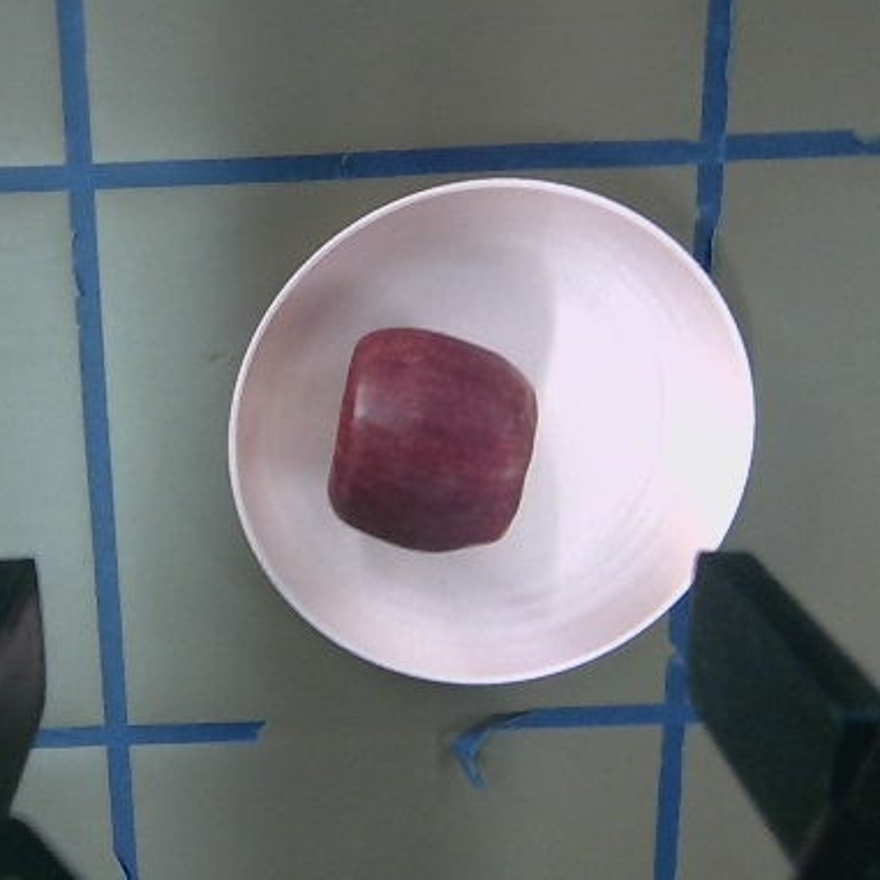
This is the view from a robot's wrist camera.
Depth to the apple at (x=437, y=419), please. 14.0in.
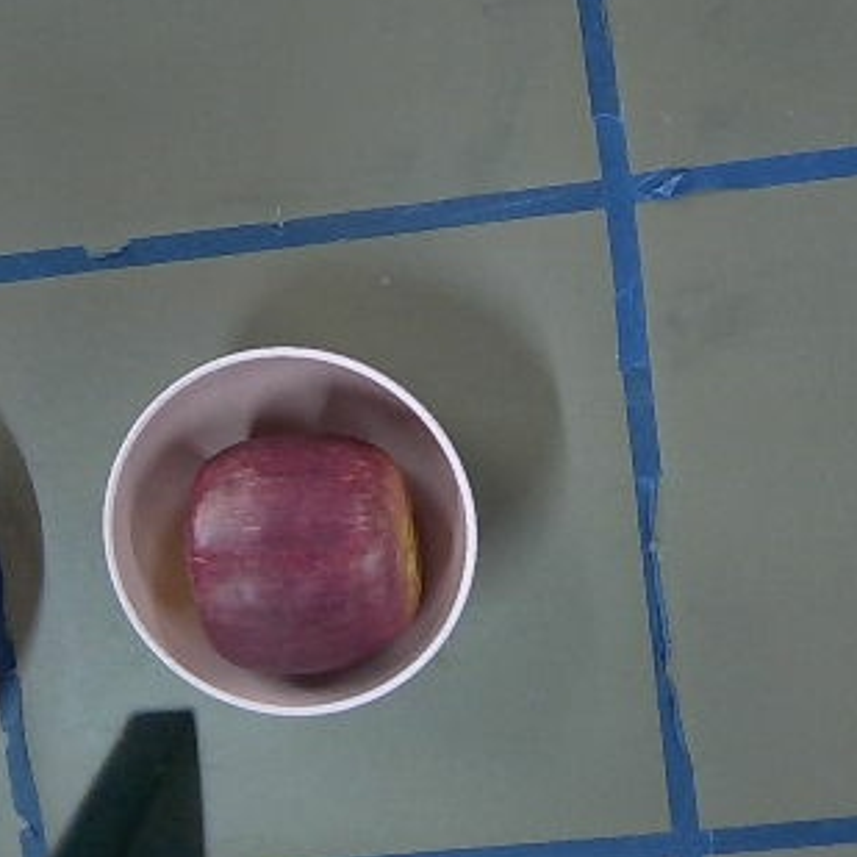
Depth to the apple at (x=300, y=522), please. 15.9in.
